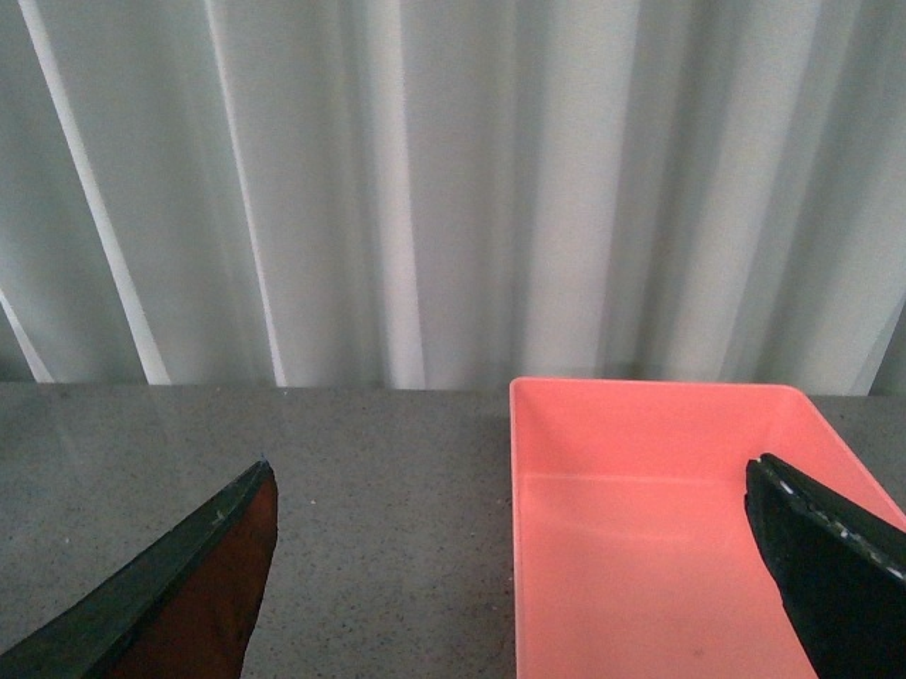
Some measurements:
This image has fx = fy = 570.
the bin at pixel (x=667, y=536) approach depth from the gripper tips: 24.3 cm
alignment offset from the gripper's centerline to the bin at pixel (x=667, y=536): right 16.6 cm and down 29.5 cm
